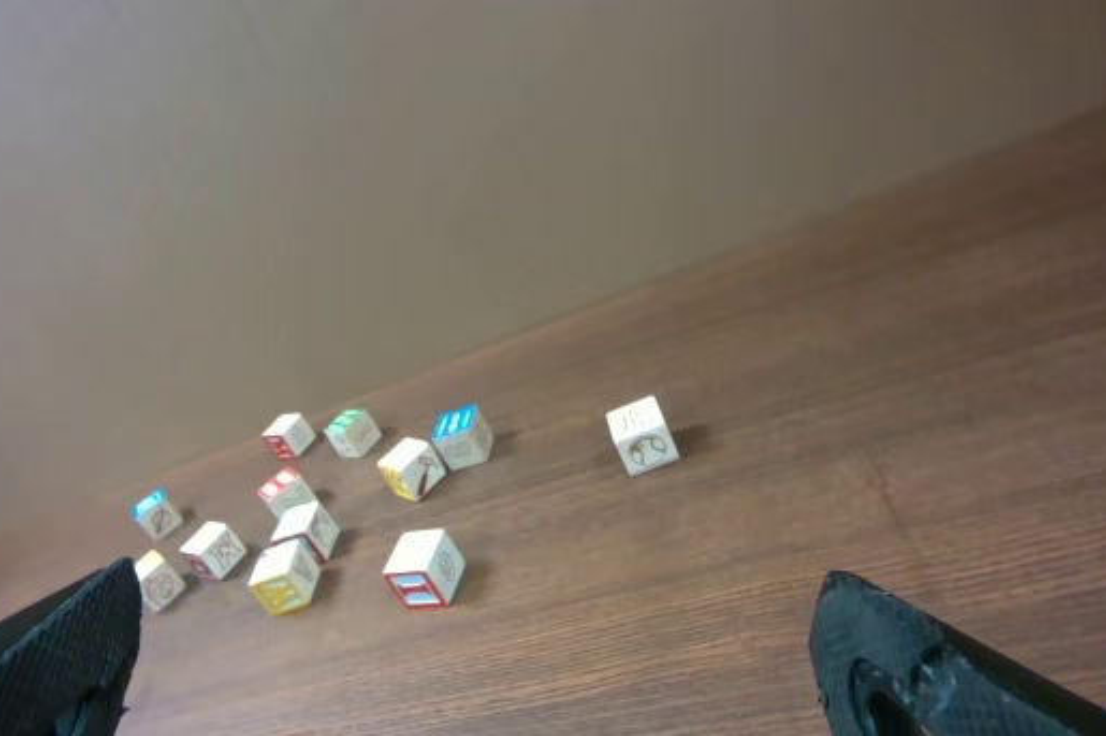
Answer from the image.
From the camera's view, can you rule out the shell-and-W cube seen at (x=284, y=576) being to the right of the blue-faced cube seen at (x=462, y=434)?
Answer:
yes
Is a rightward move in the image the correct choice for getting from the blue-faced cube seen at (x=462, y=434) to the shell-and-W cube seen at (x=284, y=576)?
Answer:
no
